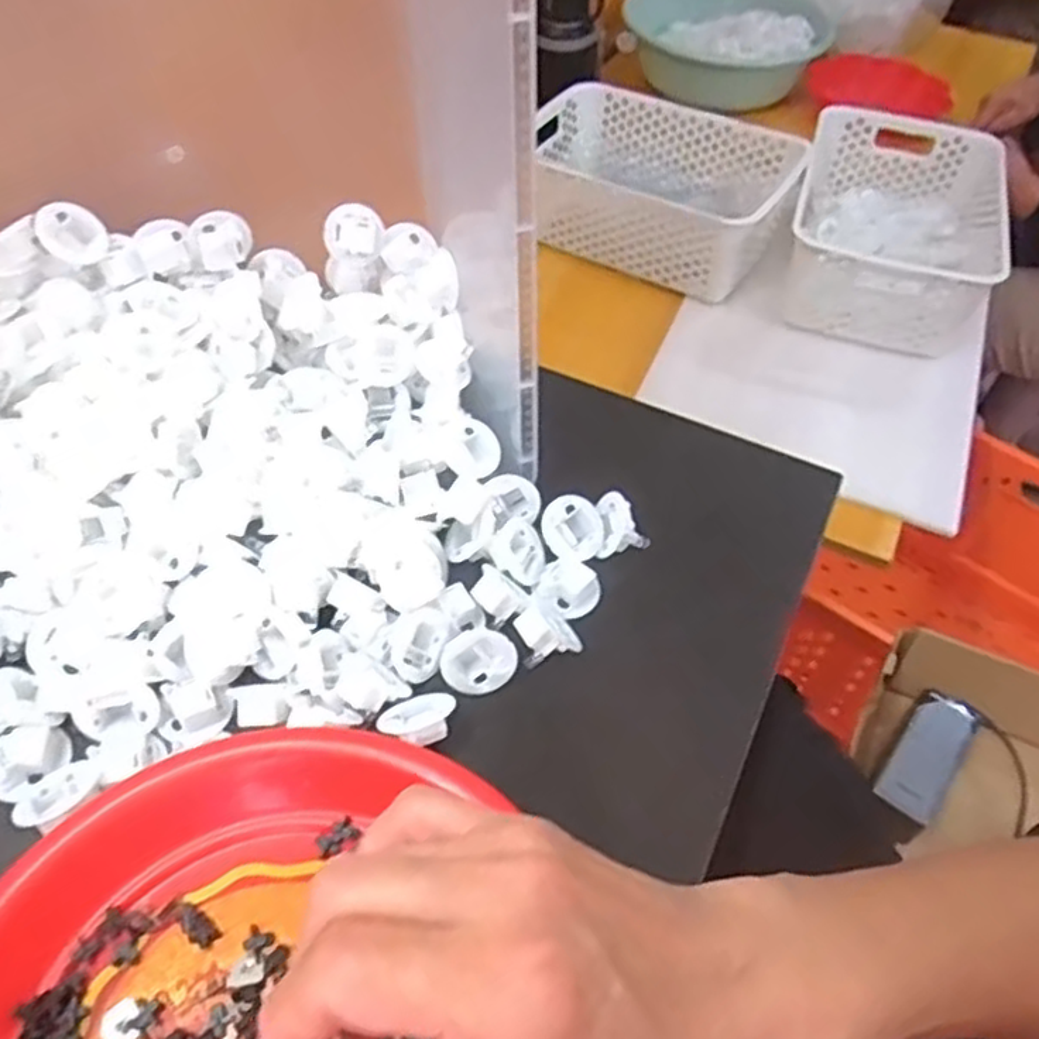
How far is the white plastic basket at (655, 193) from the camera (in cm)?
100.9
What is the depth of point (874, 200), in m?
0.919
